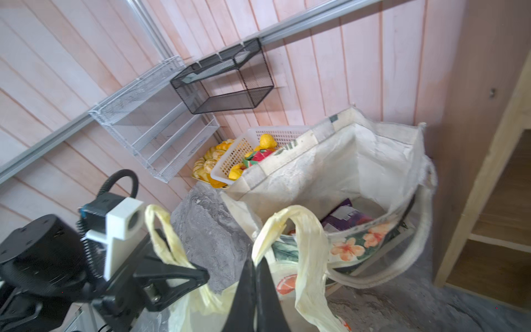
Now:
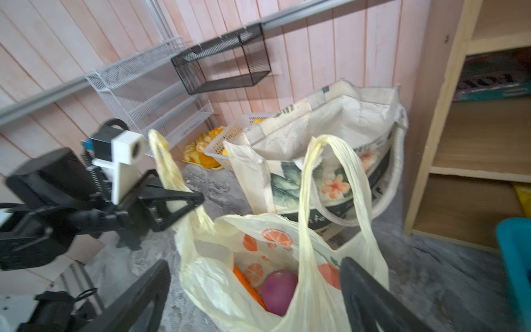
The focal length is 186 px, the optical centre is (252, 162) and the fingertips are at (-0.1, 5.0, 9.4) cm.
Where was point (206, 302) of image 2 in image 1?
out of view
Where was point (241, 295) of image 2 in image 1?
out of view
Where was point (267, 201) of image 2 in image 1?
[269, 263]
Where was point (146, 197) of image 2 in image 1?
[141, 275]
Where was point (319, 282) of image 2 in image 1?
out of view
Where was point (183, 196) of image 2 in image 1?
[184, 274]
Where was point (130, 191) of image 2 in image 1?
[126, 262]
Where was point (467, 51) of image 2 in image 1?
[526, 125]
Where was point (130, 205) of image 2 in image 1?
[123, 284]
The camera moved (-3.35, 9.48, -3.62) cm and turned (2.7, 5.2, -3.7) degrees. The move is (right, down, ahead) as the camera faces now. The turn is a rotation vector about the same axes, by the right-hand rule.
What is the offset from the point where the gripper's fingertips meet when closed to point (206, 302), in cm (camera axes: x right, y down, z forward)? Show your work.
Match in image 1: out of view, so can't triangulate
Estimated depth ≈ 18.8 cm
Right of the camera ≈ -4.7 cm
Down from the camera ≈ 13.3 cm
From the fingertips = (right, down, depth) - fingertips = (-4.7, 13.3, 18.8) - (-0.1, 5.0, 9.4) = (-4.6, 8.3, 9.4) cm
Is that point where the fingertips would close? no
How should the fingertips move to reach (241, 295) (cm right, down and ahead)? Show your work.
Match in image 1: out of view, so can't triangulate
Estimated depth ≈ 19.5 cm
Right of the camera ≈ -1.2 cm
Down from the camera ≈ 13.0 cm
From the fingertips = (right, down, depth) - fingertips = (-1.2, 13.0, 19.5) - (-0.1, 5.0, 9.4) = (-1.1, 8.0, 10.1) cm
Is that point where the fingertips would close? no
